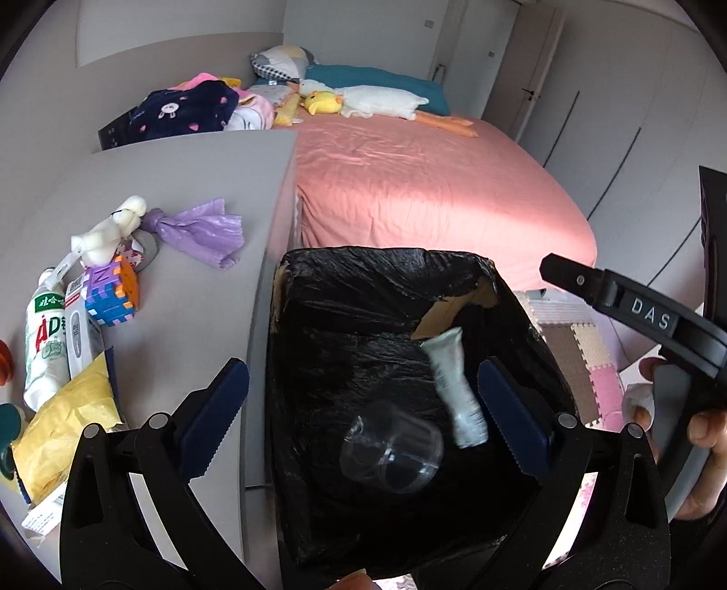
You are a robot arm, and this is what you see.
The camera depth at the point at 410,367 is 0.502 m.
The purple bag located at 200,232 appears at a camera distance of 0.203 m.
The estimated depth of the black bag located at 364,272 from the camera is 0.385 m.
From the camera's viewpoint, the farther of the point at 522,376 and the point at 255,99 is the point at 255,99.
From the viewpoint of this photo, the point at 585,353 is 1.194 m away.
The actual distance between the black bag located at 364,272 and the purple bag located at 200,232 is close to 0.229 m.
